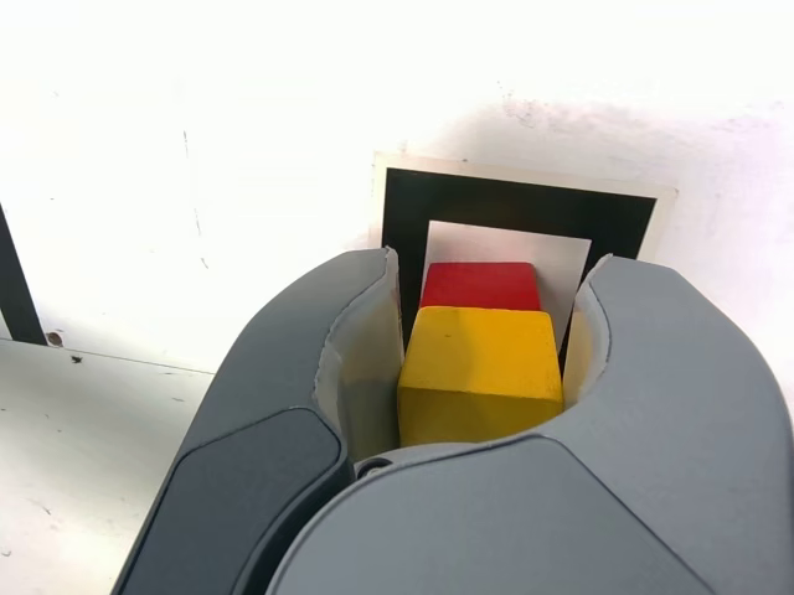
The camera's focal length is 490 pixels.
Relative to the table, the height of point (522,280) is 0.6 inches.
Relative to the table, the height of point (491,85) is 0.0 inches.
